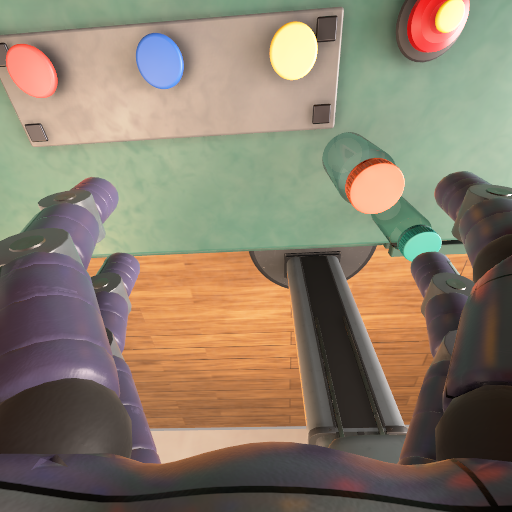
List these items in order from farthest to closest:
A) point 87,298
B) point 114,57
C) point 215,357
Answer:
1. point 215,357
2. point 114,57
3. point 87,298

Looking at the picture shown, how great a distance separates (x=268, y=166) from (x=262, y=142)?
0.04m

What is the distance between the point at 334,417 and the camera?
700mm

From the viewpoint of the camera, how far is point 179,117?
0.39m

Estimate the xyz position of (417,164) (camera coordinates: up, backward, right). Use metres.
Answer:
(0.138, -0.428, 0.244)

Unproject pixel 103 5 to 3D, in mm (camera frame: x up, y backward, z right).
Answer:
(294, -332, -179)

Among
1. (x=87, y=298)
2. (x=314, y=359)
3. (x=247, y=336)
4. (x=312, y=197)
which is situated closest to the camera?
(x=87, y=298)

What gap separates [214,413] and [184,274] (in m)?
1.60

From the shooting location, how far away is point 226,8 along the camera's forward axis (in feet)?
1.09

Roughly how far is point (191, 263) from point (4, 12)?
137.2 cm

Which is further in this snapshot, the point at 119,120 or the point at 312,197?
the point at 312,197

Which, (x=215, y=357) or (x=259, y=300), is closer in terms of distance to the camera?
(x=259, y=300)

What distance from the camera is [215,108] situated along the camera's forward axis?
1.257 ft

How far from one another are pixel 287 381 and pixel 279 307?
82.7 cm

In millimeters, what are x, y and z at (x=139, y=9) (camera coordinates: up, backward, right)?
(290, -334, -137)

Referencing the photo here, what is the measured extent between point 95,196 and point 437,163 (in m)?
0.47

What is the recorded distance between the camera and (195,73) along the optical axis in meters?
0.36

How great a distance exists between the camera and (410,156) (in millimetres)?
422

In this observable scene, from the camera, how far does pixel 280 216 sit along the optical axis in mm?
479

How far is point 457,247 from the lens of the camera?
522 mm

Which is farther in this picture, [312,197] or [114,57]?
[312,197]

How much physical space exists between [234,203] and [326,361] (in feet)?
1.93

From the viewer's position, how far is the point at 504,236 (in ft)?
0.27
